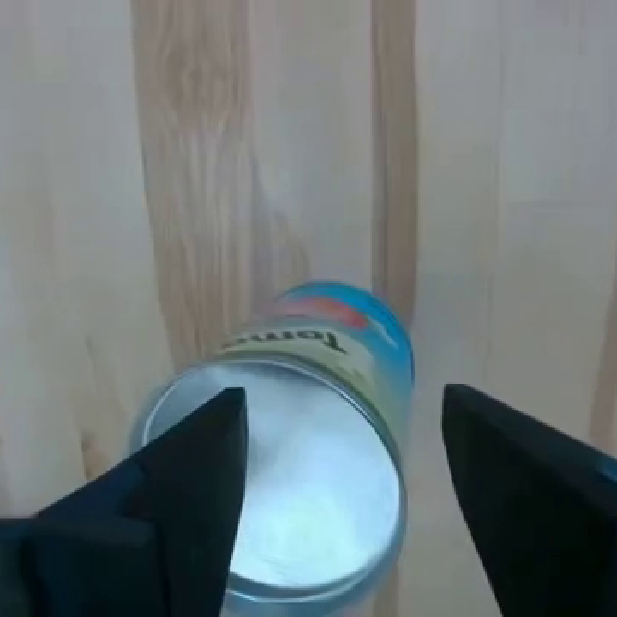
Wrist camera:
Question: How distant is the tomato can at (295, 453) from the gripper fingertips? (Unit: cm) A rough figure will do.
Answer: 2

